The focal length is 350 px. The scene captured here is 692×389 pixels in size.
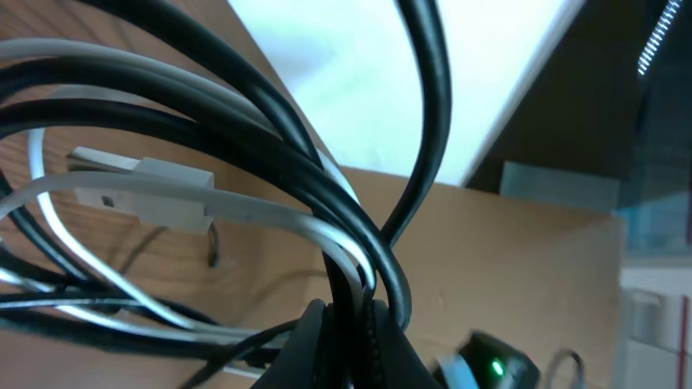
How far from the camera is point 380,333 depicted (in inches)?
2.86

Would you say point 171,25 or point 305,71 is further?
point 305,71

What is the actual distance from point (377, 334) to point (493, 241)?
3.086 ft

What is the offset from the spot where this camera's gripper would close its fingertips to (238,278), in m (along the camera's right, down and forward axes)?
(-0.181, 0.104, 0.485)

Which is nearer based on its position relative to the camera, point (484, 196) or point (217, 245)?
point (217, 245)

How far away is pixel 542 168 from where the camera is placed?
0.979 m

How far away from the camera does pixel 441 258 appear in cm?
94.1

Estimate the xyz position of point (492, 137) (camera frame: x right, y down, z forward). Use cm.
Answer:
(29.0, -11.5, 70.6)

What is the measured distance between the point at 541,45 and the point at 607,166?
67.4 centimetres

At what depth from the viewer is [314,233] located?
0.275 ft

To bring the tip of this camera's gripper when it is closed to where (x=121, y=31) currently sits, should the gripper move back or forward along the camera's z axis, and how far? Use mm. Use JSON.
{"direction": "forward", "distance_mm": 191}

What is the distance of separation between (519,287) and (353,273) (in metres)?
0.938

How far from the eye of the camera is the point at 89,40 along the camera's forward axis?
262mm

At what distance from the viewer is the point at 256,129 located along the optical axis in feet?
0.251

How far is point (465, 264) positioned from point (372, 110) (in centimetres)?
50.7

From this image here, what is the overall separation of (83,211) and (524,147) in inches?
35.16

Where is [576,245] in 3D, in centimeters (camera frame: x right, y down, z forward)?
(58.2, 13.0, 88.8)

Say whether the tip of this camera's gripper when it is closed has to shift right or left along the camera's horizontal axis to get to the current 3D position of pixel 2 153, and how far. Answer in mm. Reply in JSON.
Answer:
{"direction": "left", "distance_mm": 222}

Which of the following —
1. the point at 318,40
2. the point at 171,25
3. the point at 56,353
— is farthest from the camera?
the point at 318,40

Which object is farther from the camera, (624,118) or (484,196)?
(484,196)

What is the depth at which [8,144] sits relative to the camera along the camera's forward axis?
0.738 ft

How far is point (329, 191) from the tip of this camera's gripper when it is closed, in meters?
0.038

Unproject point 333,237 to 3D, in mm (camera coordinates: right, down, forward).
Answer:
(-4, 10, 83)

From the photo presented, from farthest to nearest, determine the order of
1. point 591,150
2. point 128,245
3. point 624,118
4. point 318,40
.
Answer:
point 591,150, point 624,118, point 318,40, point 128,245

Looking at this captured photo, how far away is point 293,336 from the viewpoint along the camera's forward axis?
7.1 centimetres

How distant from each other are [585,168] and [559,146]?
15.8cm

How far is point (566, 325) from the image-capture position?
0.848m
